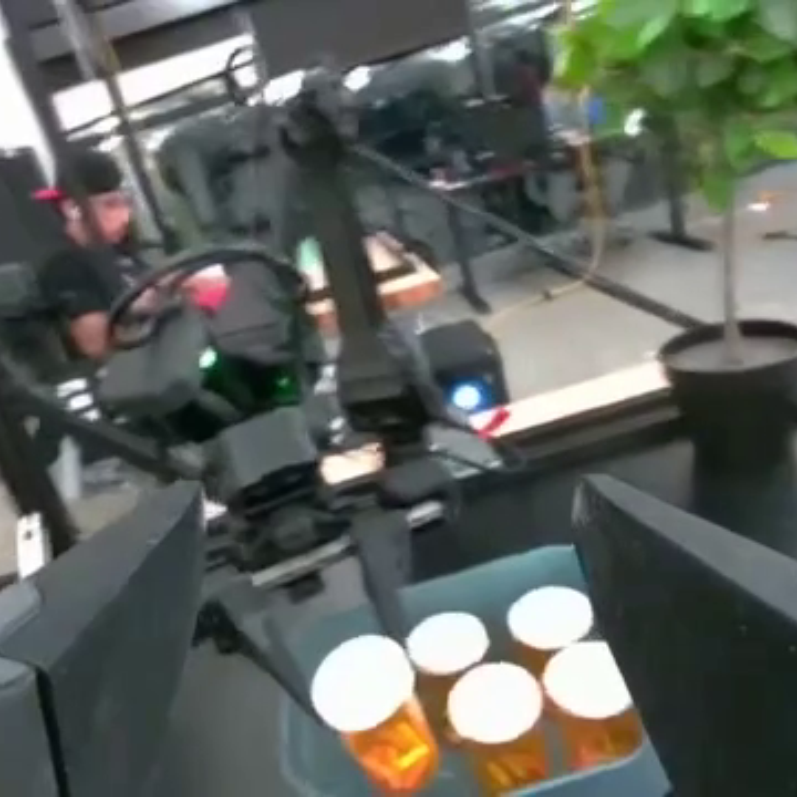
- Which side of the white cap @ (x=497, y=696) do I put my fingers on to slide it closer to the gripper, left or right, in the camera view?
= right
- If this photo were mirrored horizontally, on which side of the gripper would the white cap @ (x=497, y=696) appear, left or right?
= left
